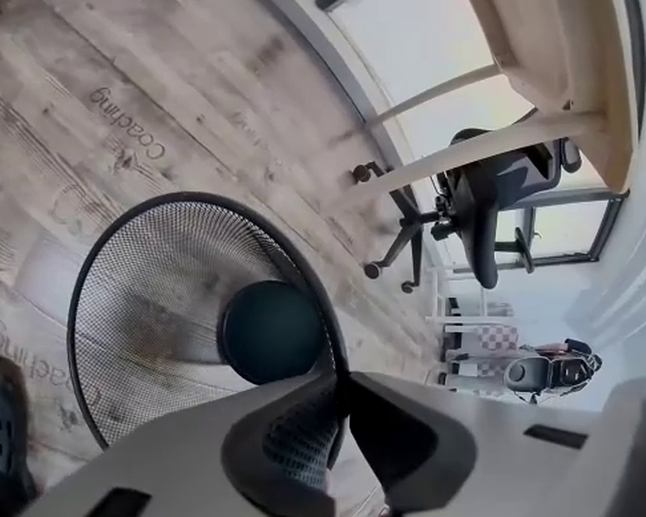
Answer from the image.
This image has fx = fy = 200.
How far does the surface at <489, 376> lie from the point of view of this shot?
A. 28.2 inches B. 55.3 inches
B.
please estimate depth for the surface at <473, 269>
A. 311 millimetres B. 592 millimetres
B.
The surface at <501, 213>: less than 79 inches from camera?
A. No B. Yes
B.
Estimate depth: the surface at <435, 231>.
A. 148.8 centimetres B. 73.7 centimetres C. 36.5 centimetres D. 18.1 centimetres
B.
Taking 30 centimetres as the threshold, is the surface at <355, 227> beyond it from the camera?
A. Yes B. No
A.
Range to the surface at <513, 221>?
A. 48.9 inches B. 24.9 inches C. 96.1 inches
A.
